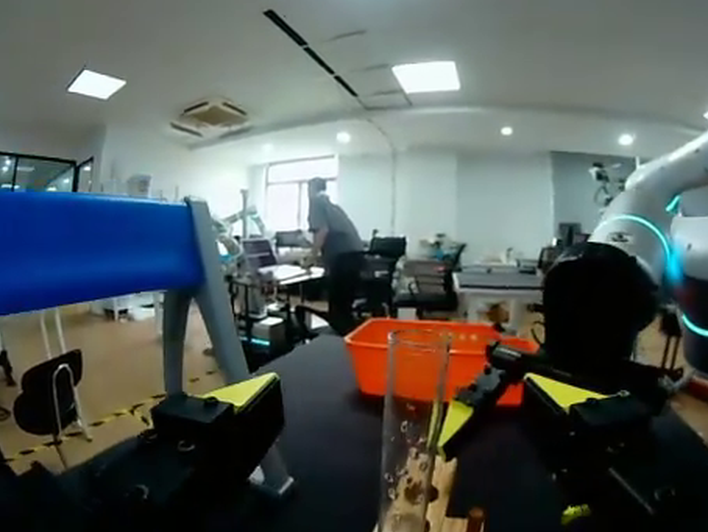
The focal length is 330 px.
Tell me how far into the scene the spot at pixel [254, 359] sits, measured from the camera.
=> It's roughly 2376 mm from the lens.
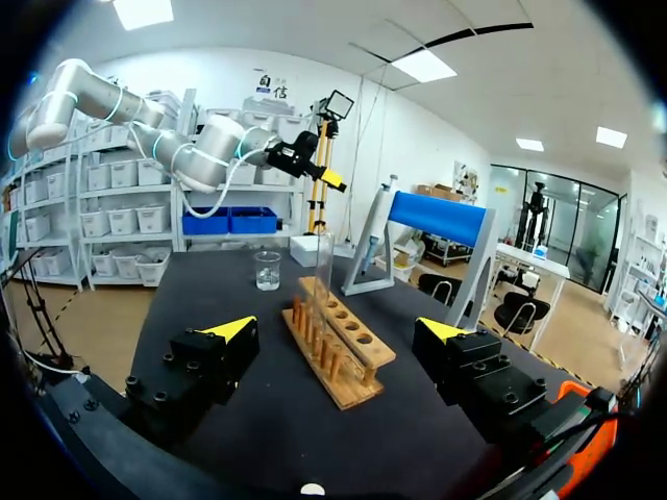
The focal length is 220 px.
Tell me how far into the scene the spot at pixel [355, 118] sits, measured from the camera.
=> It's roughly 2562 mm from the lens.
